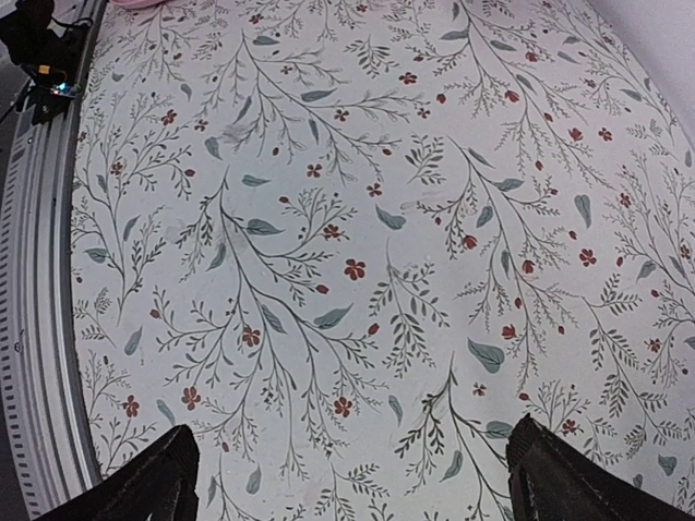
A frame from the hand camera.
Of the surface at (237,29) and the surface at (302,183), the one nearer the lens is the surface at (302,183).
The estimated depth of the surface at (291,184) from the camera is 0.308 m.
From the viewpoint of this photo, the surface at (86,141) is 0.348 m away.
